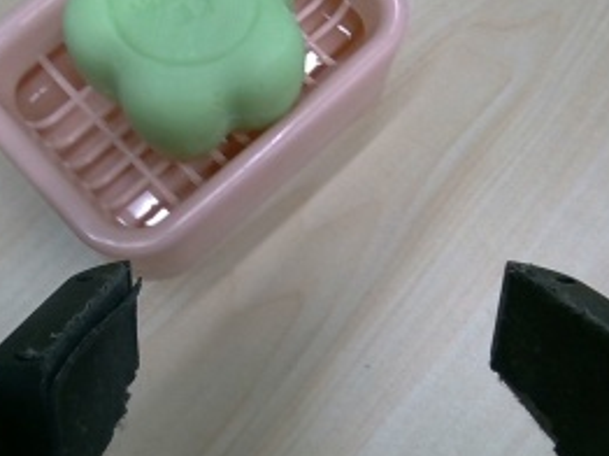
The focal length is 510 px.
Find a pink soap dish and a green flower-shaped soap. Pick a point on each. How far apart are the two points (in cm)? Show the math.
Pink soap dish: pixel (149, 208), depth ≈ 15.4 cm
Green flower-shaped soap: pixel (187, 47), depth ≈ 12.5 cm
Offset in the image plane ≈ 4.0 cm
Depth offset = 15.4 − 12.5 = 2.9 cm
Distance = √(offset in the image plane² + depth offset²) = √(4.0² + 2.9²) = 4.9 cm
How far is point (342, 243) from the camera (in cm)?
17.4
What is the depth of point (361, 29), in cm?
16.4
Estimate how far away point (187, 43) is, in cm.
12.5
